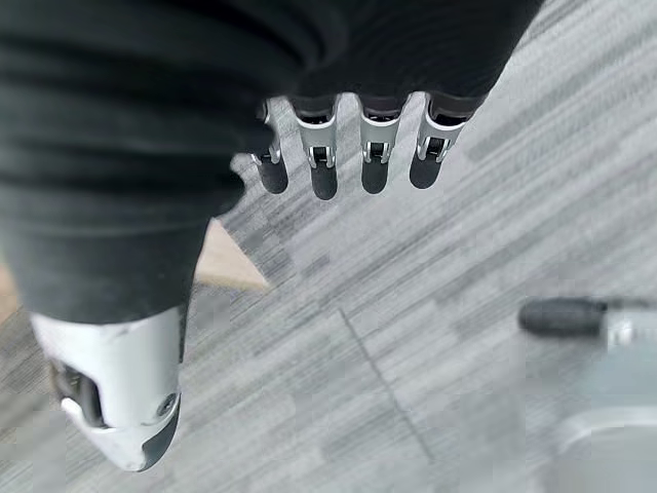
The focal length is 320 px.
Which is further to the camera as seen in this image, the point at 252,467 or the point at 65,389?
the point at 252,467

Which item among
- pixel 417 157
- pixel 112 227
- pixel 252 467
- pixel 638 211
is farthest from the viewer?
pixel 252 467

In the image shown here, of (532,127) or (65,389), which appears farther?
(532,127)

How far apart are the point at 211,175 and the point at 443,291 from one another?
56.4 centimetres

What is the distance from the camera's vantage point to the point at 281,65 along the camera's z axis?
0.06m

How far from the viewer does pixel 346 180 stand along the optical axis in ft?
2.13

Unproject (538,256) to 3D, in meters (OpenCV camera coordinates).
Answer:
(0.365, -0.010, 0.525)

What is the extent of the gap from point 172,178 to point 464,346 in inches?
22.98

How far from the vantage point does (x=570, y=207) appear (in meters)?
0.52

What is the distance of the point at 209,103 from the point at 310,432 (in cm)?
66.1

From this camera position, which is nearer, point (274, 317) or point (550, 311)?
point (550, 311)

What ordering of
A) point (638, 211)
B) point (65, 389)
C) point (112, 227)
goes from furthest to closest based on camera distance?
1. point (638, 211)
2. point (65, 389)
3. point (112, 227)

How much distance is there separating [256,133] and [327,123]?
7.6 cm

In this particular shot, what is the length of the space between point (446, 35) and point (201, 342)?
745 millimetres

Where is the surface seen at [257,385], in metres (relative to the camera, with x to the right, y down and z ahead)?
(-0.112, 0.251, 0.664)

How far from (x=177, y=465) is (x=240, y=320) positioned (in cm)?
34.6

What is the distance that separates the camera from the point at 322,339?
62.8cm

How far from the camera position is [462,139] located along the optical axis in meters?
0.58

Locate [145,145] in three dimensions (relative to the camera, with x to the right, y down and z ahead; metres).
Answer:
(-0.027, -0.019, 0.052)

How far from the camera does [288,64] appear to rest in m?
0.06

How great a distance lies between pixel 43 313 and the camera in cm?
6.0

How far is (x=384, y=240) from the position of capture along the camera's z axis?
0.61 meters

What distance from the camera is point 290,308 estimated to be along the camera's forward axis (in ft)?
2.16
